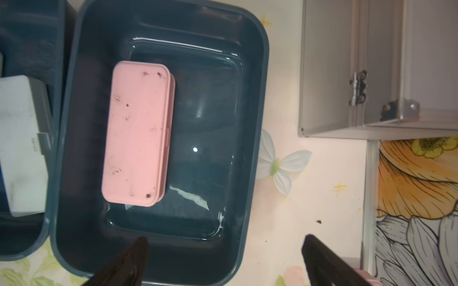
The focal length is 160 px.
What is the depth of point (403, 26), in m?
0.129
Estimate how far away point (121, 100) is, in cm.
24.1
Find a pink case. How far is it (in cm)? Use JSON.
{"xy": [137, 133], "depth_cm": 24.2}
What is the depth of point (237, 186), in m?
0.276
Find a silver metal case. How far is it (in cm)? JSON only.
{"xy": [347, 66], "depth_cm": 17.3}
